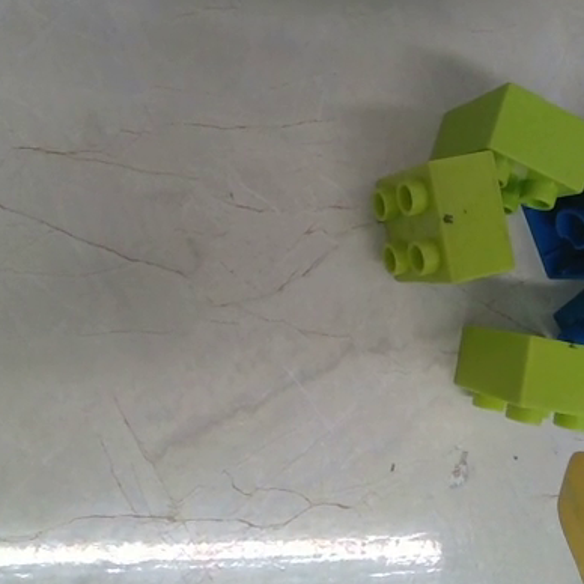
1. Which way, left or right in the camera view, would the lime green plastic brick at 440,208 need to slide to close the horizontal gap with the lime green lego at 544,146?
Right.
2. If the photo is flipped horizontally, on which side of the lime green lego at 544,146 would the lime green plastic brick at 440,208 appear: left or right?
Right.
